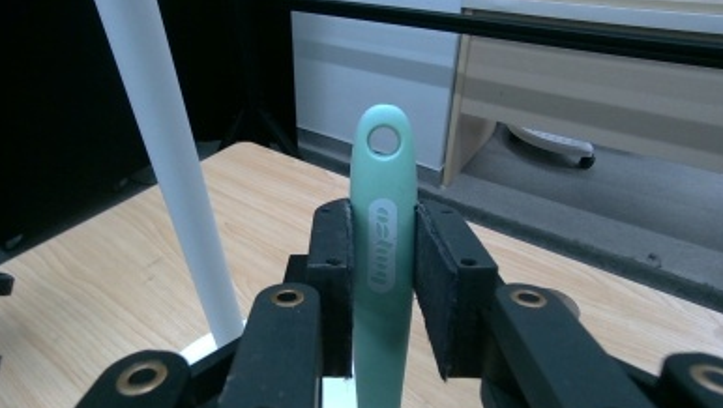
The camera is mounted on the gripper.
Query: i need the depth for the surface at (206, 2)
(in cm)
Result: 152
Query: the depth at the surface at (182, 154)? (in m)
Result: 0.17
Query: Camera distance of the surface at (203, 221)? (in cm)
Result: 19
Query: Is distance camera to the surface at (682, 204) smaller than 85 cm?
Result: no
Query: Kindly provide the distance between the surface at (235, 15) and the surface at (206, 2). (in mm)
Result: 301
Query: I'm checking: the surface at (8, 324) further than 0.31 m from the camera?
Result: yes
